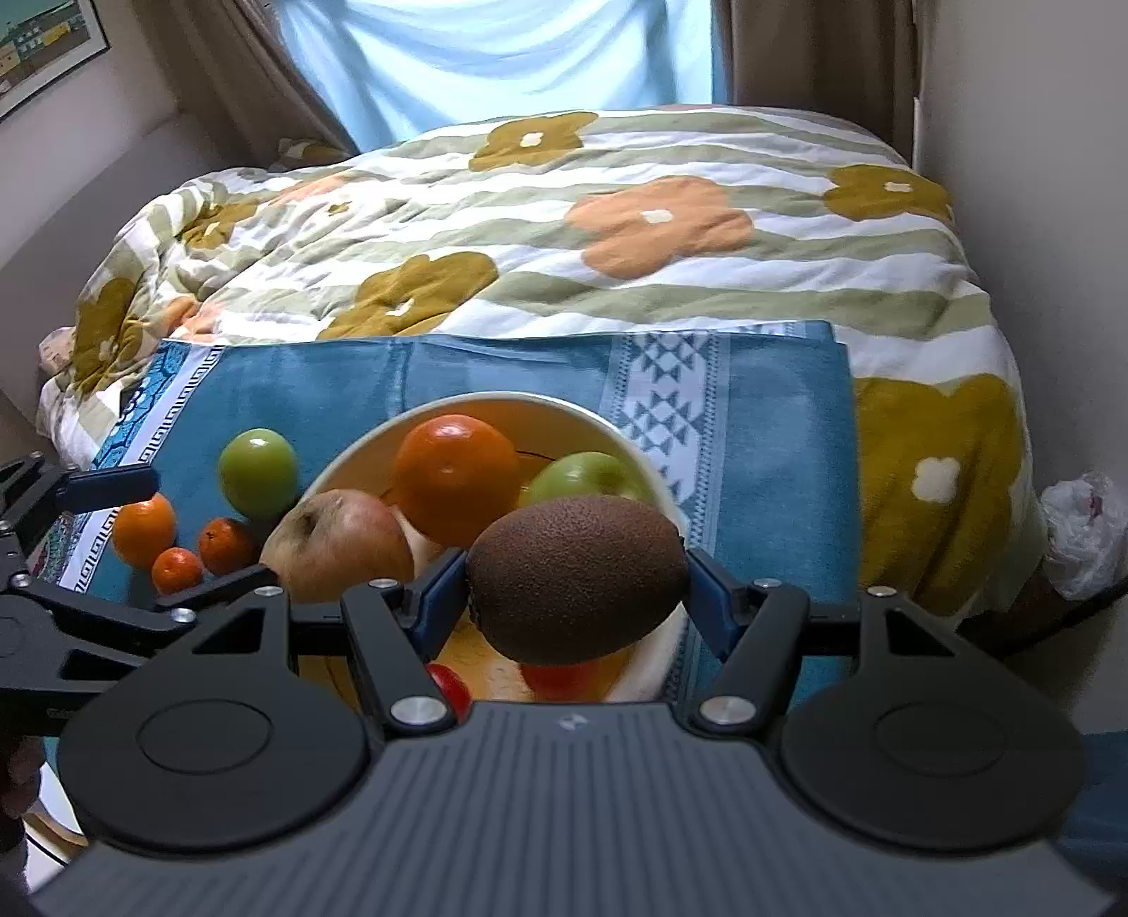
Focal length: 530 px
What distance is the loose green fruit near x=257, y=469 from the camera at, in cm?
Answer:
27 cm
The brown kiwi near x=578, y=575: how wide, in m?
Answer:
0.06 m
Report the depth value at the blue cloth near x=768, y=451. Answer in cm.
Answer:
26 cm
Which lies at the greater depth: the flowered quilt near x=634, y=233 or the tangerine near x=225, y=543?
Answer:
the flowered quilt
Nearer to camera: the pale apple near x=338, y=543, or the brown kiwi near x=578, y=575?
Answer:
the brown kiwi
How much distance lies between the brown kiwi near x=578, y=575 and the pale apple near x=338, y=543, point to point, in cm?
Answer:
12 cm
